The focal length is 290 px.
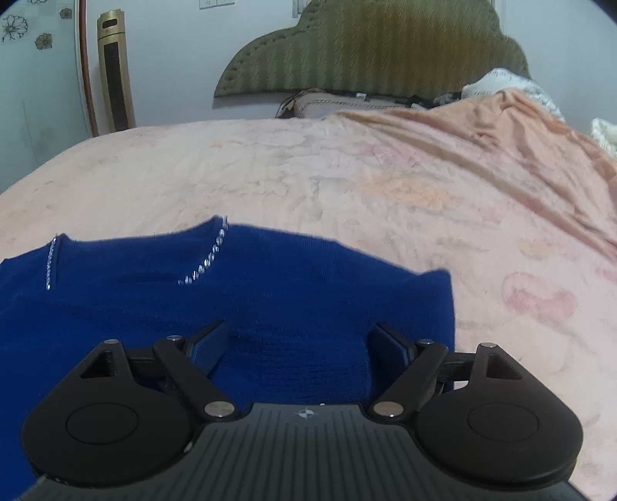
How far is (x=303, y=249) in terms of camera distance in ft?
0.654

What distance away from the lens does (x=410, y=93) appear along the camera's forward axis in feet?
4.048

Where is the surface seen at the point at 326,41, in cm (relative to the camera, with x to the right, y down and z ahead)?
(9.6, -101.0, 103.8)

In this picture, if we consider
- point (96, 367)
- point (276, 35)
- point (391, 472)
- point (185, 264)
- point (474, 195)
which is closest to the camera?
point (391, 472)

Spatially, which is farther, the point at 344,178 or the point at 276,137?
the point at 276,137

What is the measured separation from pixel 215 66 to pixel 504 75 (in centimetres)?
120.7

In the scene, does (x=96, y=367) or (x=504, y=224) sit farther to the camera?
(x=504, y=224)

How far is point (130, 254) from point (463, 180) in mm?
370

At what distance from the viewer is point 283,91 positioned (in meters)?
1.197

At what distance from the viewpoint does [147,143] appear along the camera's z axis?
46.4 cm

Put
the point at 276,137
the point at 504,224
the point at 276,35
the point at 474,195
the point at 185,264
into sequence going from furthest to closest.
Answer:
the point at 276,35, the point at 276,137, the point at 474,195, the point at 504,224, the point at 185,264

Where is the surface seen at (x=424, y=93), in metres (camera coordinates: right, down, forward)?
(0.630, -0.874, 1.235)

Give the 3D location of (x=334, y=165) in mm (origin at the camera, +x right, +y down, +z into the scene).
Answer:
(36, -116, 343)

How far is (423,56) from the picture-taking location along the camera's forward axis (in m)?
1.098

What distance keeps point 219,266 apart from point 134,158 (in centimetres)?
36.5

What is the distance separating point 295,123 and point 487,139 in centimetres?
37.9

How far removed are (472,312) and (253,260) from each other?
152mm

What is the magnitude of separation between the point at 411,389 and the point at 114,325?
151 mm

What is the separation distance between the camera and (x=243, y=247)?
0.648ft

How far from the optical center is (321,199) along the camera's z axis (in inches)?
10.76

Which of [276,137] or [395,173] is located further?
[276,137]

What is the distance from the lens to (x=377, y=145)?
41.3cm

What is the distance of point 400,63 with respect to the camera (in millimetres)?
1127
